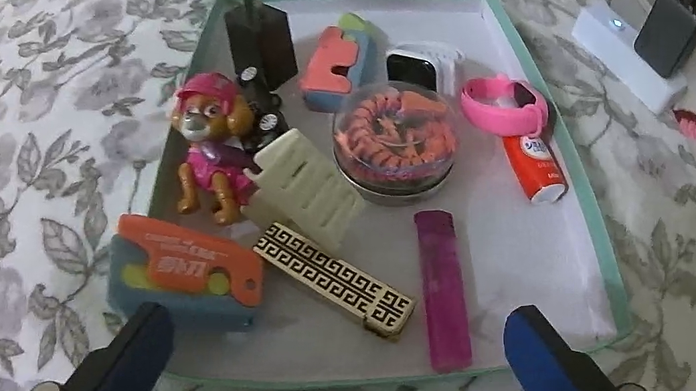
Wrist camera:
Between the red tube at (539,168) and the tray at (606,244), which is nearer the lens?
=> The tray, it seems.
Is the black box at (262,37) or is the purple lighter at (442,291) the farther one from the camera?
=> The black box is further.
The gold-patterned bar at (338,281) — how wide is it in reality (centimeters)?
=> 1.9cm wide.
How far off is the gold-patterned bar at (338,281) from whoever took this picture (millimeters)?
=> Looks like 182mm.
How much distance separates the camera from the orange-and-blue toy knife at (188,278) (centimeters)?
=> 16.5cm or so.
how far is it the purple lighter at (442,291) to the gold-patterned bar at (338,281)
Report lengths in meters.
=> It's about 0.050m.
